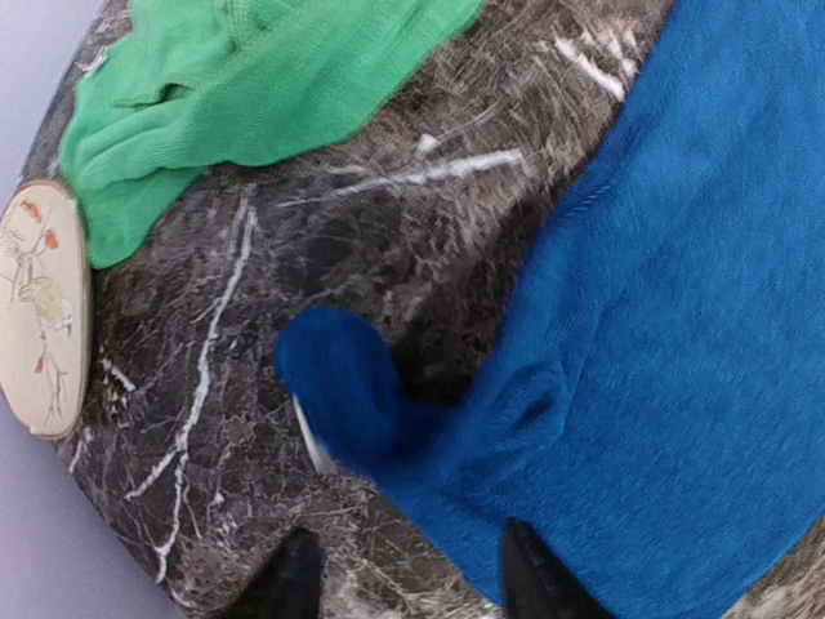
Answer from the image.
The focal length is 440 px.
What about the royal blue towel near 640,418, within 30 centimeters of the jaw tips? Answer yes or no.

yes

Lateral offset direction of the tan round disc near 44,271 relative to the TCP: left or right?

left

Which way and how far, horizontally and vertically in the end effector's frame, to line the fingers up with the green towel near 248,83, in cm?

left: 6.7 centimeters; up: 10.9 centimeters

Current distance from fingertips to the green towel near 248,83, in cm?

about 17.7 centimeters

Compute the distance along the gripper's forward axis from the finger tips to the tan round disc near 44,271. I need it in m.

about 0.187 meters

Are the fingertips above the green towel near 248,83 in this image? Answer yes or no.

no

